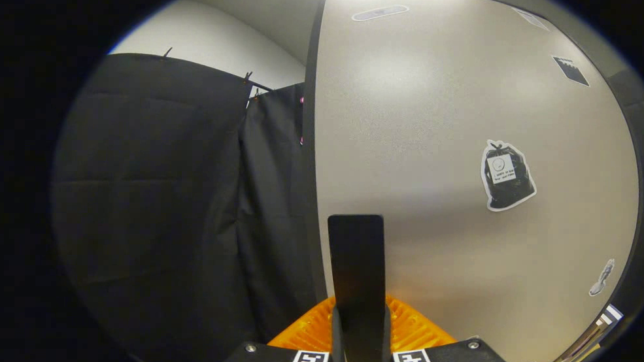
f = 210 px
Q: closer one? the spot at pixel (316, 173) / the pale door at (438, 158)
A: The pale door at (438, 158)
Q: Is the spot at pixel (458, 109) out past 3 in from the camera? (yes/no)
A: Yes
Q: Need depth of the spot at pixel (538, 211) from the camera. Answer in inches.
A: 3.7 in
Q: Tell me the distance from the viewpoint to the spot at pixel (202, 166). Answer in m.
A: 0.948 m
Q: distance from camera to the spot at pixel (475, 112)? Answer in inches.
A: 4.8 in
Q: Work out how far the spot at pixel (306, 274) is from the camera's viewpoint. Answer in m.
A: 0.959 m
